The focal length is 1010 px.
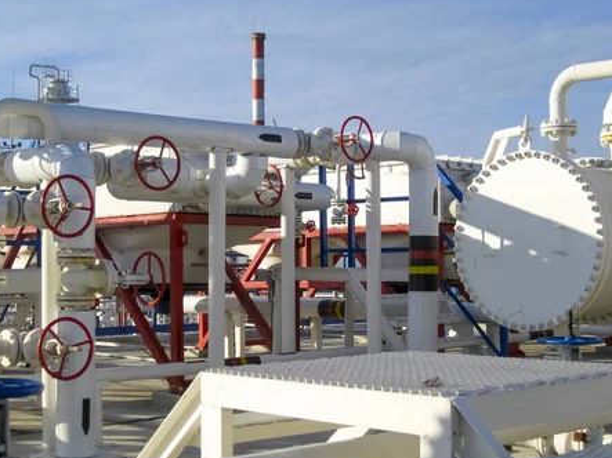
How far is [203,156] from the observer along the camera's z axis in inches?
382

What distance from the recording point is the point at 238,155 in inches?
370

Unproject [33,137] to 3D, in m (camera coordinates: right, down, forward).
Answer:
(-1.98, -0.67, 7.40)

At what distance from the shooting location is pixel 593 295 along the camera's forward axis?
712 centimetres

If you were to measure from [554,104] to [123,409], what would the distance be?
4.88 meters

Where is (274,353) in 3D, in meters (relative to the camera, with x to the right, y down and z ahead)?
(-0.31, 1.24, 10.02)

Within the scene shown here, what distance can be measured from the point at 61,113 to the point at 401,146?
3185 mm

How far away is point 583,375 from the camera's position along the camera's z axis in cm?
393

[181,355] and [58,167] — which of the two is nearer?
[58,167]

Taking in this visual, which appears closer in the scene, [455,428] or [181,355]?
[455,428]

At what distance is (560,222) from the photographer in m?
7.29

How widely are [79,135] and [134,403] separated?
11.8 feet

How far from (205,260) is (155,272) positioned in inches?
24.8

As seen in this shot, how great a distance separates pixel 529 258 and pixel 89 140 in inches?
133

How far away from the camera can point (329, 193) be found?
38.6 ft

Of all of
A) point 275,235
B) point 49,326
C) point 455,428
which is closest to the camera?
point 455,428

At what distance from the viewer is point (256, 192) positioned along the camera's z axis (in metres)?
10.1

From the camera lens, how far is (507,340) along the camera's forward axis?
9.80m

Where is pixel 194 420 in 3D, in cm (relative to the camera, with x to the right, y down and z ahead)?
(-44, 75, 398)

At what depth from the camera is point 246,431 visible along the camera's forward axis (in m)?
4.14

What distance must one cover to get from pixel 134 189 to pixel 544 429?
19.6 ft

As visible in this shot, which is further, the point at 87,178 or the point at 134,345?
the point at 134,345

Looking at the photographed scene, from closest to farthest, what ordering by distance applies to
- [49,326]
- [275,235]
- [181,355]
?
[49,326]
[181,355]
[275,235]
